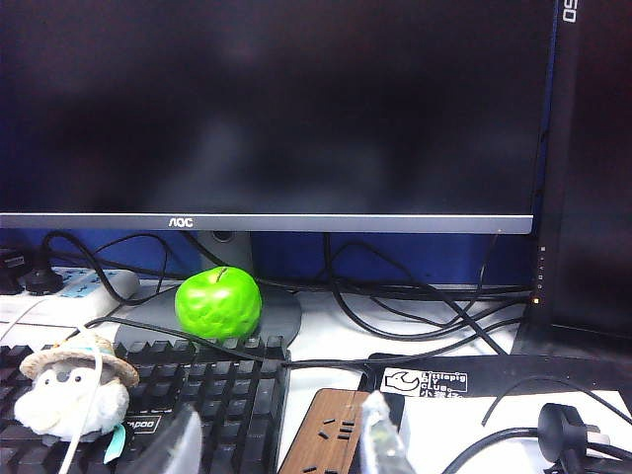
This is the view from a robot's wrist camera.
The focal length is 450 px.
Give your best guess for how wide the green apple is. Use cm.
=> 7.9 cm
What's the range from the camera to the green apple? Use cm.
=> 40.9 cm
